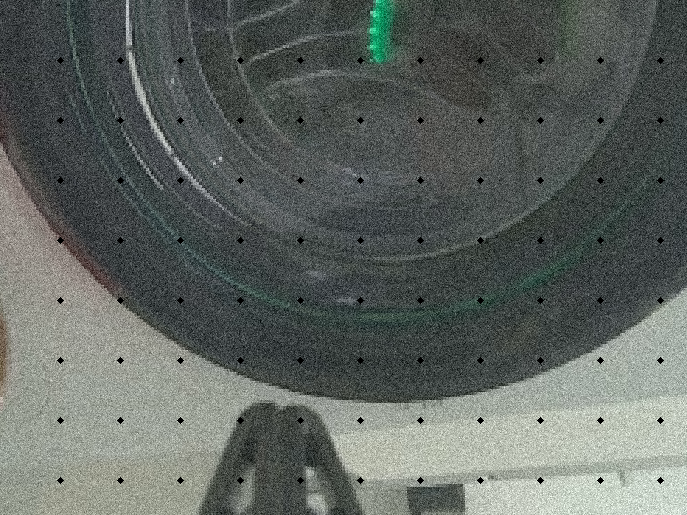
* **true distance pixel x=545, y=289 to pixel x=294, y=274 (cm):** 15.0
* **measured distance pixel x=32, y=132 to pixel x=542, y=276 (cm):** 30.7
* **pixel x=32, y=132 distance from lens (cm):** 38.8
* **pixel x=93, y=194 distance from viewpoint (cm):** 40.8
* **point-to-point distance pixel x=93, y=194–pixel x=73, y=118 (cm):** 4.5
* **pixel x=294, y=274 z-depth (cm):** 44.1
